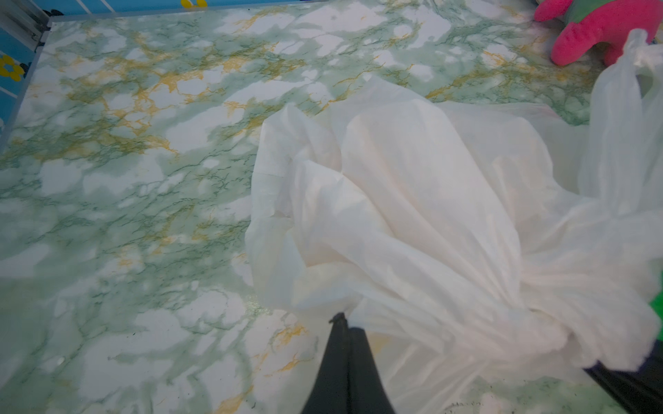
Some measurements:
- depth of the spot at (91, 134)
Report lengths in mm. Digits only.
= 271
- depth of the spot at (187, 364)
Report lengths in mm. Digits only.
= 201
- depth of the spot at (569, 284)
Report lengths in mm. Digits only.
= 86
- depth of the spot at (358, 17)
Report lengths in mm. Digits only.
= 341
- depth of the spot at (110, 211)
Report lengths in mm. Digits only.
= 242
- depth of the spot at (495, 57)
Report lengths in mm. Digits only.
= 321
